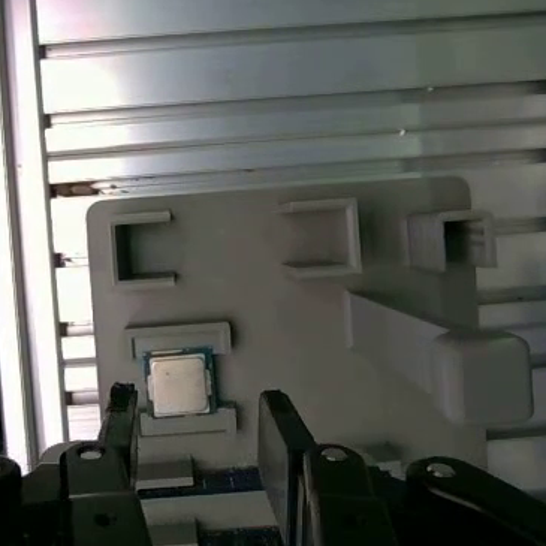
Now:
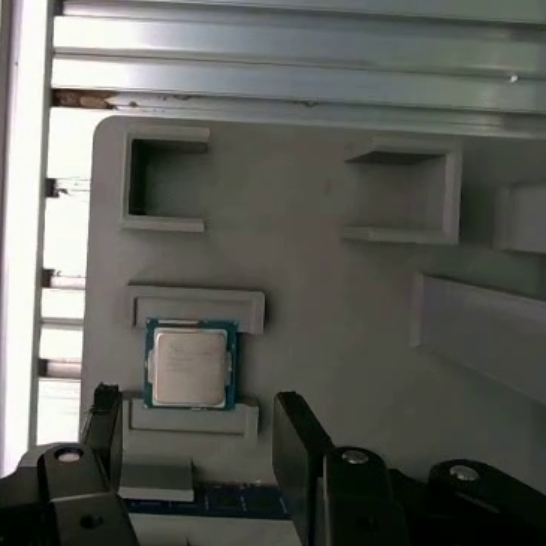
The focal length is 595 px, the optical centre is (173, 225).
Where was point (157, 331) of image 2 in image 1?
[152, 360]
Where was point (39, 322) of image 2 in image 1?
[62, 363]
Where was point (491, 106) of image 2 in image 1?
[389, 155]
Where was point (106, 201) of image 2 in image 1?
[101, 268]
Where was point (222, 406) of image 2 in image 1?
[207, 411]
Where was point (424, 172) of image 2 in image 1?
[337, 219]
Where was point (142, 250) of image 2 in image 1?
[133, 301]
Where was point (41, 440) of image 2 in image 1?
hidden
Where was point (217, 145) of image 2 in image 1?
[179, 216]
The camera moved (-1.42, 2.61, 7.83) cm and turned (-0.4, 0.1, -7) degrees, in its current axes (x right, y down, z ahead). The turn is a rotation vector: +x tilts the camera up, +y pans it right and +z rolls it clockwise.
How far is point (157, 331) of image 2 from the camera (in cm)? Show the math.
In image 1: (152, 360)
Lens distortion: small
With the camera's turn undone = (152, 360) rotated by (0.4, -0.1, 7) degrees = (135, 352)
Shift in x = 135 - 157 = -22 px
Pixels from centre = 135 - 173 = -38 px
Depth = (focal length * move right - pixels from centre * move ahead) / shift = (595 * (-1.42) - (-38) * 7.83) / (-22) = (-844.9 - (-297.54)) / (-22) = -547.36 / (-22) = 24.9 cm
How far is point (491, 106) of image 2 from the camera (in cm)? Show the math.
In image 1: (389, 155)
Lens distortion: small
With the camera's turn undone = (389, 155) rotated by (0.4, -0.1, 7) degrees = (395, 178)
Shift in x = 395 - 491 = -96 px
Pixels from centre = 395 - 173 = 222 px
Depth = (focal length * move right - pixels from centre * move ahead) / shift = (595 * (-1.42) - 222 * 7.83) / (-96) = (-844.9 - 1738.26) / (-96) = -2583.16 / (-96) = 26.9 cm
